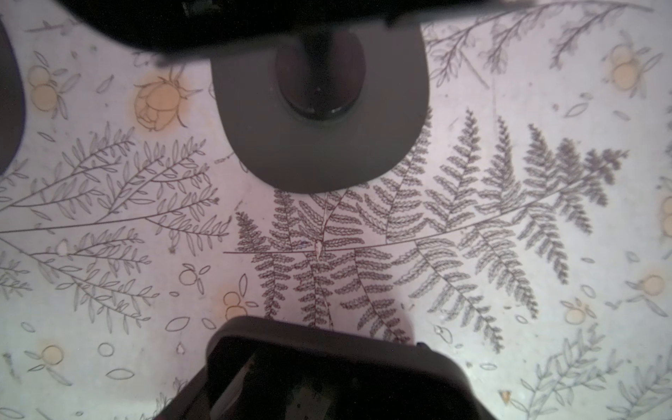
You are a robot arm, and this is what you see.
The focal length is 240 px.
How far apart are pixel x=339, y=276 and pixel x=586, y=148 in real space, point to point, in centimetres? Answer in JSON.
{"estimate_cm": 11.0}
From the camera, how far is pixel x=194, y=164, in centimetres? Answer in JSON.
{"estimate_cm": 9.3}
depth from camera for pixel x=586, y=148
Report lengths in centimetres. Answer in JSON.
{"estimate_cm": 10.0}
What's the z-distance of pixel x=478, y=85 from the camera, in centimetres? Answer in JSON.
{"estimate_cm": 9.7}
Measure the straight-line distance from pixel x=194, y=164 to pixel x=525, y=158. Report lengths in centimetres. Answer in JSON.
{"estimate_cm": 13.2}
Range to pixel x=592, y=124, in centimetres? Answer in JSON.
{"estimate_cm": 10.0}
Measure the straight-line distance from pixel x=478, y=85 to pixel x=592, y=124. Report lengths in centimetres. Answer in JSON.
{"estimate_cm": 4.8}
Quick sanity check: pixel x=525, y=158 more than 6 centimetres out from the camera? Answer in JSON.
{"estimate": true}
